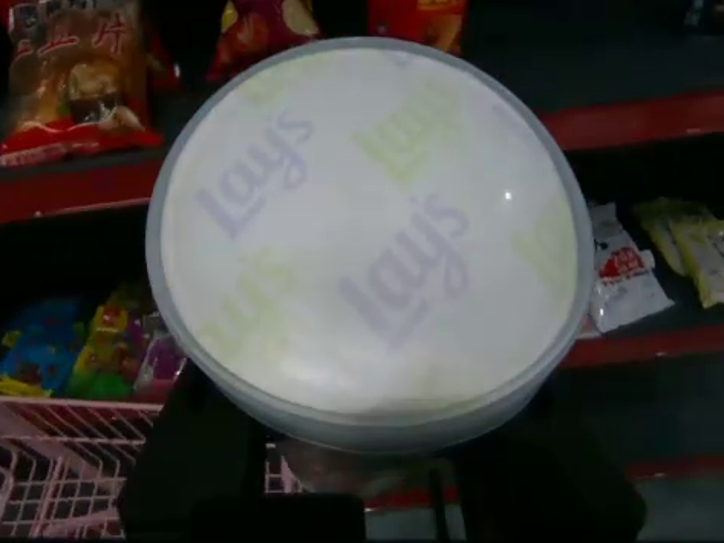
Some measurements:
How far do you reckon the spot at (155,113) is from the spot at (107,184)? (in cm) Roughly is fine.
They're about 12 cm apart.
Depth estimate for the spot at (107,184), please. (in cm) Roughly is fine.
Its depth is about 49 cm.
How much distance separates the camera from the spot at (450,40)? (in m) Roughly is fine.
Roughly 0.45 m.
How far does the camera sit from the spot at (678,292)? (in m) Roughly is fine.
Estimated at 0.88 m.
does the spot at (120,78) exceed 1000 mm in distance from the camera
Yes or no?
No.
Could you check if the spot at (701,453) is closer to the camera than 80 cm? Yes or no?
No.
